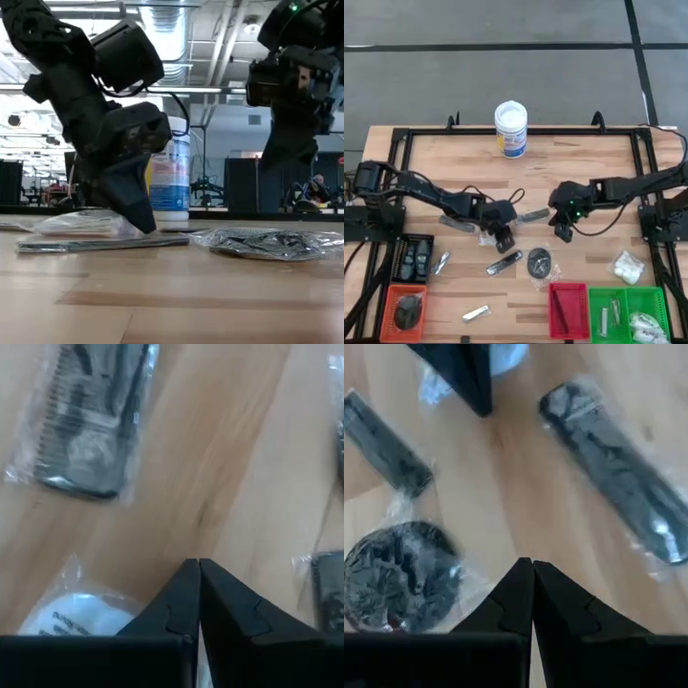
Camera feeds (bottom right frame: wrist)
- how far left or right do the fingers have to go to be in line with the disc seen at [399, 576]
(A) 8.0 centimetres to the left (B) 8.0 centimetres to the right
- A
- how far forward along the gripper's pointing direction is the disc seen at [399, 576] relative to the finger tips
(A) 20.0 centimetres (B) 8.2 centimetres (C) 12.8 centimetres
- B
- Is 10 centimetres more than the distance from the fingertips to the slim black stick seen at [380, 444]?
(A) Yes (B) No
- B
